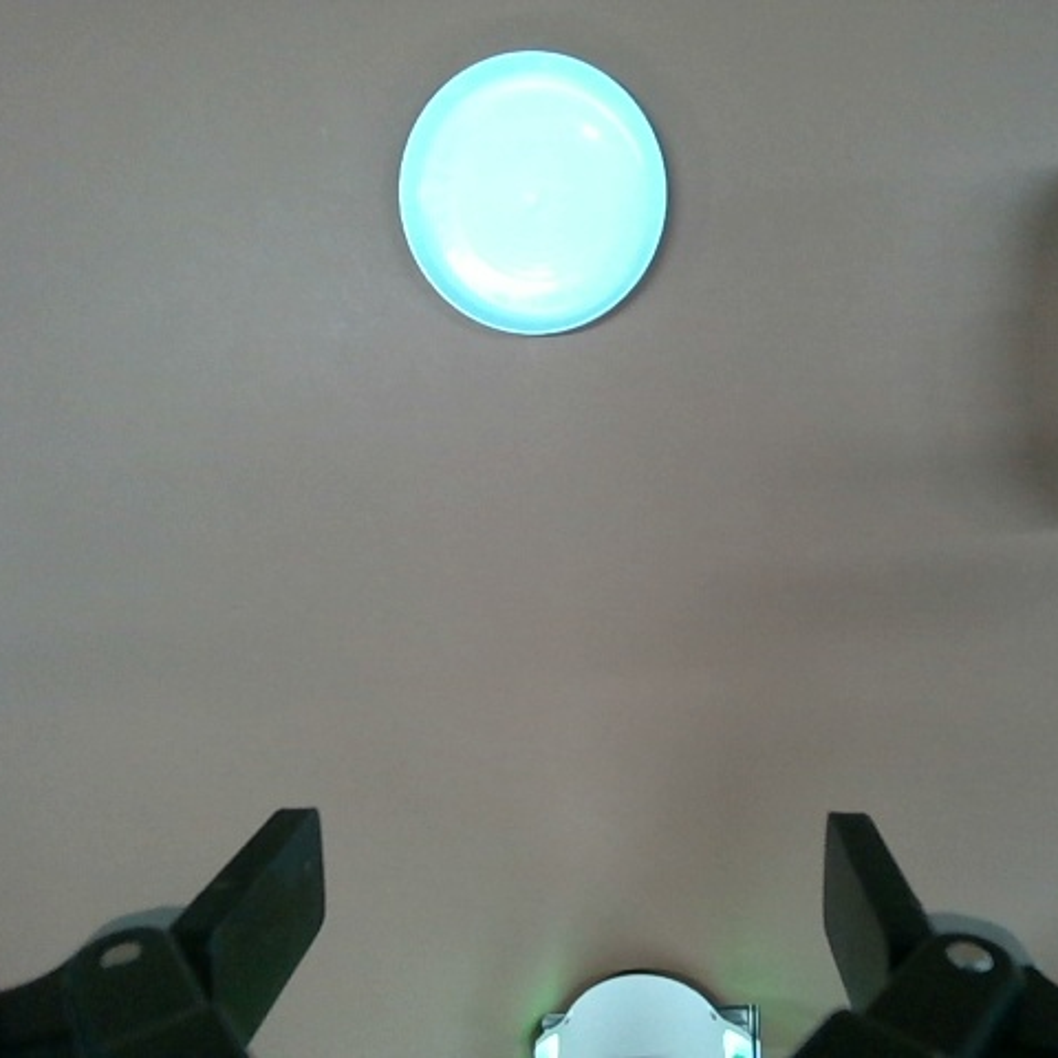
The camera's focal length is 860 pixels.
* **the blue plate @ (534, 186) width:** 18.5 cm
